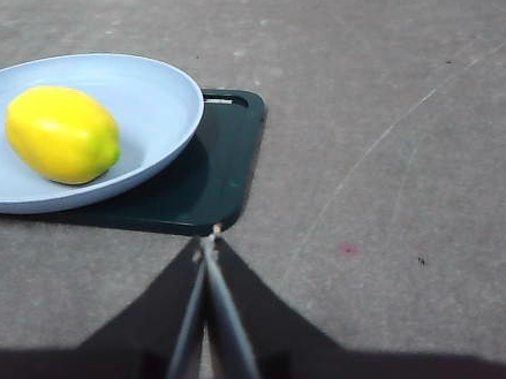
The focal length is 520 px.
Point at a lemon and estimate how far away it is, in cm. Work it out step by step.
Location: (61, 134)
Endpoints: (22, 93), (102, 173)
Apparent size = √((102 - 22)² + (173 - 93)²) = 113 px
True size ≈ 7.2 cm
Depth = focal length × true size / apparent size = 520 × 7.2 / 113 = 33.1 cm
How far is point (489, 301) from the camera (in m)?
0.252
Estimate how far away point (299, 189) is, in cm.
32.9
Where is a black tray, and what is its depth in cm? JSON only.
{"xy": [209, 174], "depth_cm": 34.0}
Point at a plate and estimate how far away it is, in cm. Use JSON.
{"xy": [157, 99], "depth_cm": 40.2}
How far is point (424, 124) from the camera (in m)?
0.382
